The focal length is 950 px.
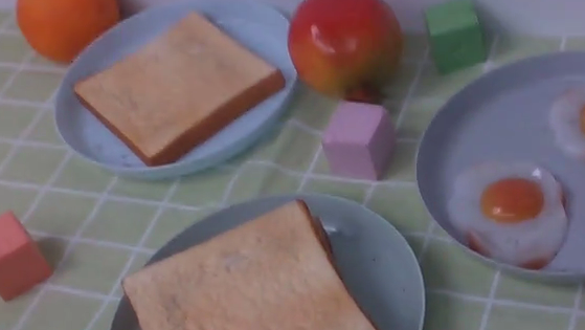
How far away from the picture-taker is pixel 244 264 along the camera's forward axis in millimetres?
543

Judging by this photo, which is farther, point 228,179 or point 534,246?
point 228,179

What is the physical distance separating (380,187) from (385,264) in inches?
2.67

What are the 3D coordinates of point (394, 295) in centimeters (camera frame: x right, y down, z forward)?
(5.9, 7.6, 54.5)

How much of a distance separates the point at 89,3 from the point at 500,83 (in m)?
0.340

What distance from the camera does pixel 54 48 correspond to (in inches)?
30.83

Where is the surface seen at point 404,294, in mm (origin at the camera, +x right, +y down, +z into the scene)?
(64, 75, 539)

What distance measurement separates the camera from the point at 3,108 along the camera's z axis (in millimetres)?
788

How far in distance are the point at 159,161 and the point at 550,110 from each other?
26.9cm

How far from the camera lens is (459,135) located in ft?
2.022

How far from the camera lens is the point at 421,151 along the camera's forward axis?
1.954 ft

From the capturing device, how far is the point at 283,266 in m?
0.534

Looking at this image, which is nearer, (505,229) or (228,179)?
(505,229)

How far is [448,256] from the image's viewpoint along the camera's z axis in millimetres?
558

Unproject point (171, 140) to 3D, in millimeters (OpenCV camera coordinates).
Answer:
(-84, -16, 672)

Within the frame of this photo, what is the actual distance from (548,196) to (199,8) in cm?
34.6

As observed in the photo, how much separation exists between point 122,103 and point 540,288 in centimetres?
34.5

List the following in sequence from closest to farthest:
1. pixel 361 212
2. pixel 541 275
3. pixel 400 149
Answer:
pixel 541 275
pixel 361 212
pixel 400 149

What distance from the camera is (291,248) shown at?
540 millimetres

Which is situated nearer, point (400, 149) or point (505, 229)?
point (505, 229)

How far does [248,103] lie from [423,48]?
13.3 cm

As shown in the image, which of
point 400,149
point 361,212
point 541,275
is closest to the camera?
point 541,275

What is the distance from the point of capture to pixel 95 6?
781mm
